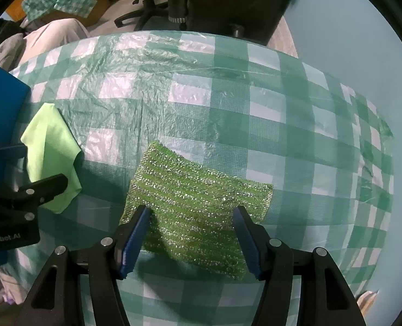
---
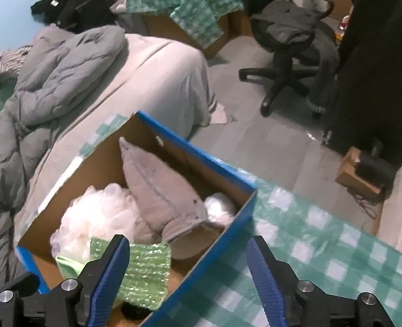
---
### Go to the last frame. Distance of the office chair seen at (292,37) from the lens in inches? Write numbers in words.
Thirty-five inches.

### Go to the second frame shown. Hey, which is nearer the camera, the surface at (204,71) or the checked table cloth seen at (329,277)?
The checked table cloth seen at (329,277).

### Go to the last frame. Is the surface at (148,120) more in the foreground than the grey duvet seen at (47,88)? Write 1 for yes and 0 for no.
1

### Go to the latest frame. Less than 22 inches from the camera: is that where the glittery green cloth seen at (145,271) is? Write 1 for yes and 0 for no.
1

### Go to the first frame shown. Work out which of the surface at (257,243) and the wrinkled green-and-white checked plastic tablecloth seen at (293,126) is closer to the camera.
The surface at (257,243).

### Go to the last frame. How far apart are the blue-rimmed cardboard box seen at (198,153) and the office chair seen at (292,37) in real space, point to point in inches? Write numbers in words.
Thirty-six inches.

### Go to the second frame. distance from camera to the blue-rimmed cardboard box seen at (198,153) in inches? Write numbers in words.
Twelve inches.

